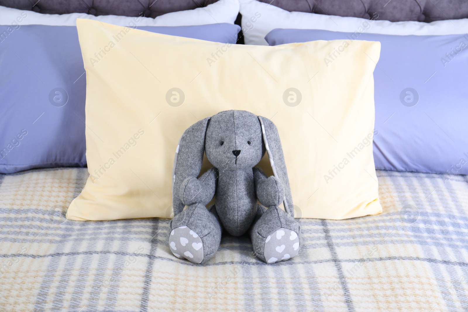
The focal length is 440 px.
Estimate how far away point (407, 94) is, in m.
1.155
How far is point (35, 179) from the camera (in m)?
1.126
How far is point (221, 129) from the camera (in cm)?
90.2
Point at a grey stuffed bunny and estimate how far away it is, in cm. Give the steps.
Pixel: (231, 189)
Edges: (222, 112), (261, 259)
Apparent size = √((261 − 222)² + (259 − 112)²) = 152 px
Real size ≈ 31.7 cm
Depth = focal length × real size / apparent size = 440 × 31.7 / 152 = 91.8 cm
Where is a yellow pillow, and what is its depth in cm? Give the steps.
Pixel: (209, 87)
Edges: (85, 110), (373, 122)
Apparent size = √((373 − 85)² + (122 − 110)²) = 288 px
Real size ≈ 66.3 cm
Depth = focal length × real size / apparent size = 440 × 66.3 / 288 = 101.3 cm
